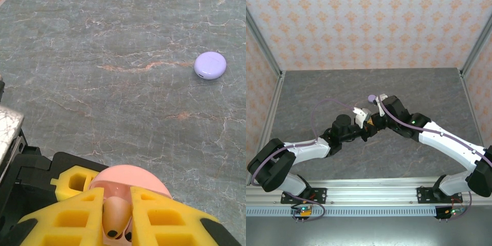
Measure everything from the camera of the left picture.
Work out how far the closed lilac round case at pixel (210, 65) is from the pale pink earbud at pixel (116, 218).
Just about 31.2 cm.
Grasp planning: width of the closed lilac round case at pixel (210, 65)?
Something like 4.9 cm.
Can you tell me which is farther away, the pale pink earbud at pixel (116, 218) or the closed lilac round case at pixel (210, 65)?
The closed lilac round case is the farther one.
